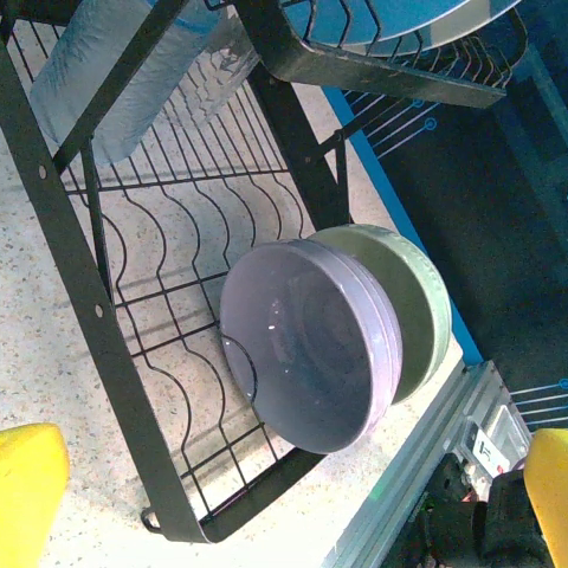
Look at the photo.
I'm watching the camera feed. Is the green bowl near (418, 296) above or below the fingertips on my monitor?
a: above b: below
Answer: a
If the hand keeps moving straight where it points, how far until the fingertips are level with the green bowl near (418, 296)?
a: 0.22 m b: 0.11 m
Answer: a
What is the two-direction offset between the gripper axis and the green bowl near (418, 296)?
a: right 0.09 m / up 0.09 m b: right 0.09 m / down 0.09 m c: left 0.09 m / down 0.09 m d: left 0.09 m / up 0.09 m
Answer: b
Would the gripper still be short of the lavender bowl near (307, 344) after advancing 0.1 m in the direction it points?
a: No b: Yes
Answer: b
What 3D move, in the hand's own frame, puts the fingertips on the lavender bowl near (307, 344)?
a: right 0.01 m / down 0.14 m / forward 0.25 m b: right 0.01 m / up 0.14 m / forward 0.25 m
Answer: a
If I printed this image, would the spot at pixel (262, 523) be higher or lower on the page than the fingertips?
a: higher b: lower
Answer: b
